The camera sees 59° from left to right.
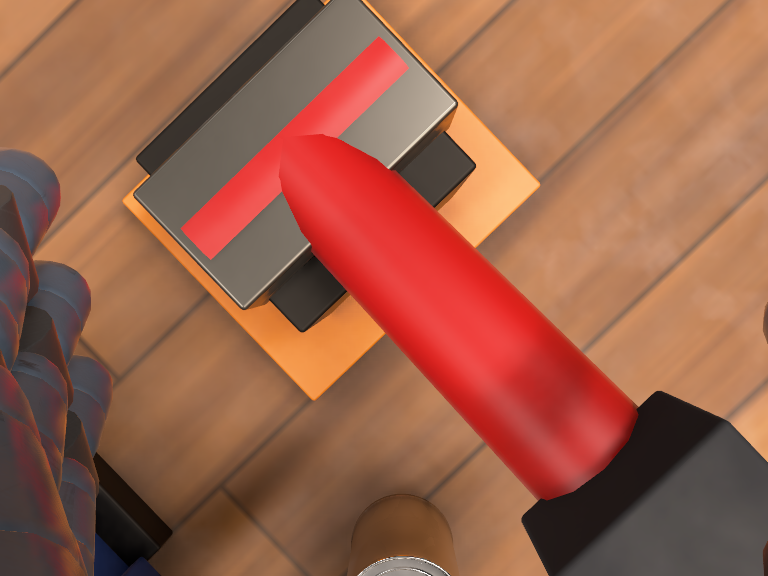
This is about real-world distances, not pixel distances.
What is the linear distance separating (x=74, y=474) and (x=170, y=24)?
35.2 cm

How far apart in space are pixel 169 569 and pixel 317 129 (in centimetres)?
30.3

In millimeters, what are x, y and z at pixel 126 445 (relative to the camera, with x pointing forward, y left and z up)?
(413, 156, -95)

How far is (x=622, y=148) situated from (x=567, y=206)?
47 millimetres

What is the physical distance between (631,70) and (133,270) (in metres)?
0.320

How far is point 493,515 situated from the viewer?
1.348 feet

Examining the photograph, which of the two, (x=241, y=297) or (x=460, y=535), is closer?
(x=241, y=297)

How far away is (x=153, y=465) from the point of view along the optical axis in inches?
16.26

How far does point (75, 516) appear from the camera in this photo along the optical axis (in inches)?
4.40

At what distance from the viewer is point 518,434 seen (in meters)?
0.207

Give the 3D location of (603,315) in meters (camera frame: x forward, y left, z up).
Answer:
(0.407, -0.131, -0.016)

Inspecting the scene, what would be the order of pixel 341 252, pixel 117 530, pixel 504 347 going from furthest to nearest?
1. pixel 117 530
2. pixel 341 252
3. pixel 504 347

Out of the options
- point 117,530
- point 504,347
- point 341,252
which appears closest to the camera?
point 504,347

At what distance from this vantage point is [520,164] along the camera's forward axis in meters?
0.386

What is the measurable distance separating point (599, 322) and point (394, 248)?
0.729 ft

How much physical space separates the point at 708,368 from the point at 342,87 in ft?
0.952

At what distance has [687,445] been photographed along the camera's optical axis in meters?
0.172

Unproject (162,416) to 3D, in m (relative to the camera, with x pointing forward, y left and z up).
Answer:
(0.412, 0.134, -0.078)

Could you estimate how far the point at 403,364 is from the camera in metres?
0.409

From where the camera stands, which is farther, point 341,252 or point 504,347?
point 341,252

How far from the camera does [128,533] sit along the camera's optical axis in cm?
38.9

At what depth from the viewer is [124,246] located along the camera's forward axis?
0.410m

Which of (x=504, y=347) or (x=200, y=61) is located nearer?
(x=504, y=347)
